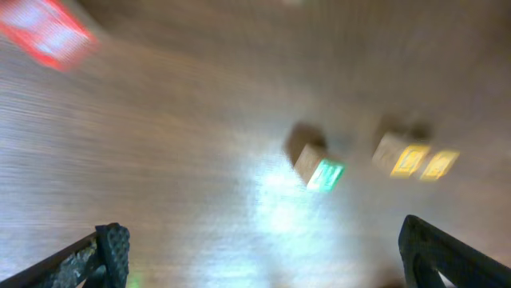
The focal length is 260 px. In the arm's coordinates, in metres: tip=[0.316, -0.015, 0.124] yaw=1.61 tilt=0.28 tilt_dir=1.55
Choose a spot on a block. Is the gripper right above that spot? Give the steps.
Block: pixel (318, 167)
Where the gripper would land: (209, 112)
Offset right in the picture ≈ 0.100 m
Offset up in the picture ≈ -0.061 m
Picture right, in the arm's axes = (cos(yaw), sin(yaw)) = (cos(1.61), sin(1.61)) = (-0.039, 0.999)
Picture up, in the arm's axes = (-sin(yaw), cos(yaw)) = (-0.999, -0.039)
Move = offset right · picture right + offset up · picture up = 0.100 · (-0.039, 0.999) + (-0.061) · (-0.999, -0.039) = (0.057, 0.102) m
New position = tip + move = (0.316, -0.015) + (0.057, 0.102) = (0.373, 0.087) m
Length of the move = √(0.057² + 0.102²) = 0.117 m
Lined up (within 0.02 m)? 0.117 ≥ 0.02, so no
